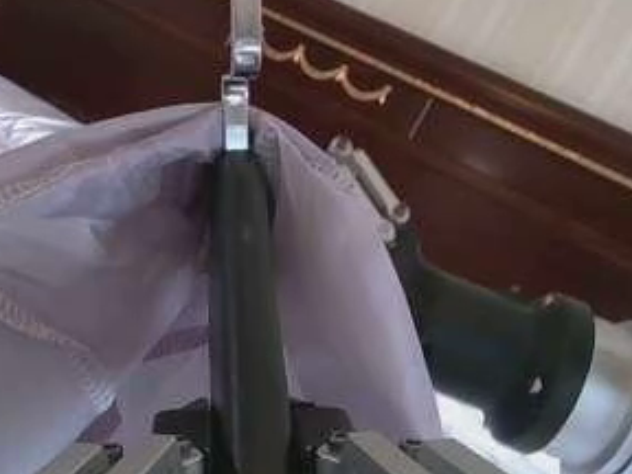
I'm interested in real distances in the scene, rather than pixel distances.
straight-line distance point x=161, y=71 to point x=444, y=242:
0.78m.
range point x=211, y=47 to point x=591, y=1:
0.82m.
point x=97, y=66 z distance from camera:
2.09m.
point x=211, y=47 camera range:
2.02m.
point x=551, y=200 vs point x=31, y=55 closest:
Point x=551, y=200.
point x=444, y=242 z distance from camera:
1.85m.
